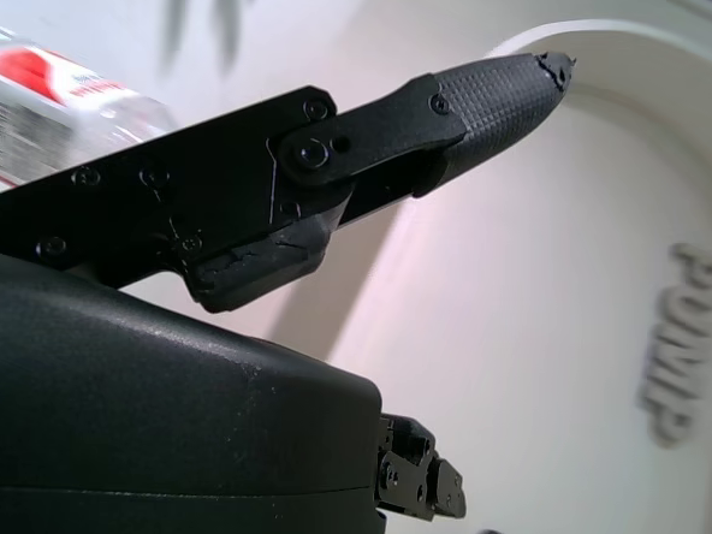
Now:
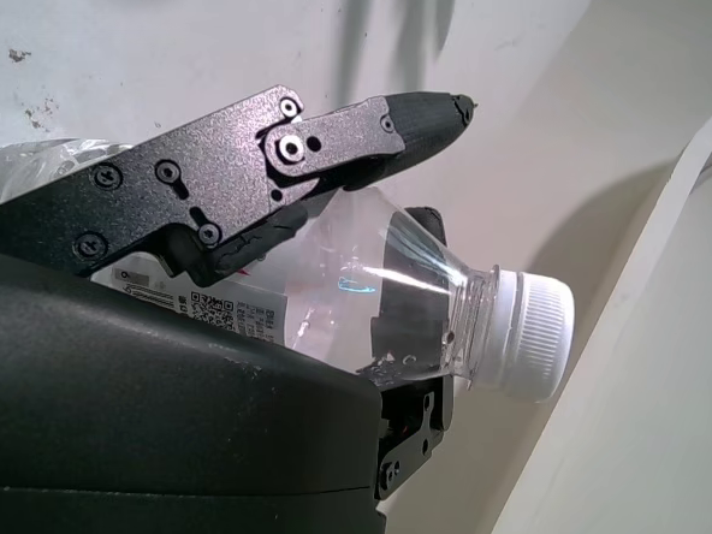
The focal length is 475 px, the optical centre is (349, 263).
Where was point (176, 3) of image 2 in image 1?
out of view
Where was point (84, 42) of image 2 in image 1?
out of view
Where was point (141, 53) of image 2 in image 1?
out of view
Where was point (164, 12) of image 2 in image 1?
out of view
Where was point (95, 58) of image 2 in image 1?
out of view
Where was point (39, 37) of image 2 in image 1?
out of view
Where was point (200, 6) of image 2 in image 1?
out of view
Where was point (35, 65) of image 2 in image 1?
out of view
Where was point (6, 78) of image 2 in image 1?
out of view
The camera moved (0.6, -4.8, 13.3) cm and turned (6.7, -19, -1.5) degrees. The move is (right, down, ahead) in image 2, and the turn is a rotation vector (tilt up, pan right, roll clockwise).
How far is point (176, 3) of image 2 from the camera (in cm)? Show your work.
Match in image 1: out of view, so can't triangulate
Estimated depth ≈ 17.9 cm
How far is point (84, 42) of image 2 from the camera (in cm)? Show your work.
Match in image 1: out of view, so can't triangulate
Estimated depth ≈ 15.8 cm
